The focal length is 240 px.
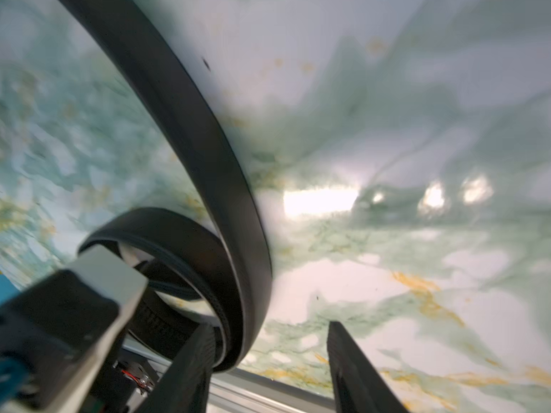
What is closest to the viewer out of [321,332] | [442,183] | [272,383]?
[442,183]

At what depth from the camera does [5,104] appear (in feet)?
0.563

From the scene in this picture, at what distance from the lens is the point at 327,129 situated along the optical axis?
0.102 meters

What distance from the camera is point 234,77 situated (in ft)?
0.343

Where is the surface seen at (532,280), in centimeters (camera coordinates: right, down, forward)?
(10.4, 2.8, 10.4)

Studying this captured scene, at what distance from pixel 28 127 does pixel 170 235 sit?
0.153 meters

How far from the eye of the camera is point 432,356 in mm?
141

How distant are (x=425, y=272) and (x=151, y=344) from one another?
0.222 meters

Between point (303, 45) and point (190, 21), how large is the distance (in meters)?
0.051

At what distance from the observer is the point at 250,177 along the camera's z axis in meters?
0.126

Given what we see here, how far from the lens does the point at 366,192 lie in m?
0.109

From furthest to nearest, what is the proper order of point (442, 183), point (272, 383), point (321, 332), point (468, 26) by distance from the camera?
point (272, 383) → point (321, 332) → point (442, 183) → point (468, 26)

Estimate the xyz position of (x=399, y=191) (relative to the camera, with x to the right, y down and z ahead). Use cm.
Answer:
(5.2, -0.6, 10.5)

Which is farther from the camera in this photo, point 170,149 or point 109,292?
point 170,149

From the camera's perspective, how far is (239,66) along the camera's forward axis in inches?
3.99

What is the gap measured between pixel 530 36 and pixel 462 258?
7.7cm

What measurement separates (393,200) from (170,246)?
118 millimetres

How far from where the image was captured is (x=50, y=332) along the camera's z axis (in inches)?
3.40

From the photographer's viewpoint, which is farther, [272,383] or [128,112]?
[272,383]

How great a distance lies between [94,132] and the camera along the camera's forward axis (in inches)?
5.96

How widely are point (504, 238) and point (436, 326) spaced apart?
0.185 feet

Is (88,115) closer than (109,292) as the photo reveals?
No

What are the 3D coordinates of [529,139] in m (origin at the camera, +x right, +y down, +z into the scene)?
(0.083, -0.021, 0.083)
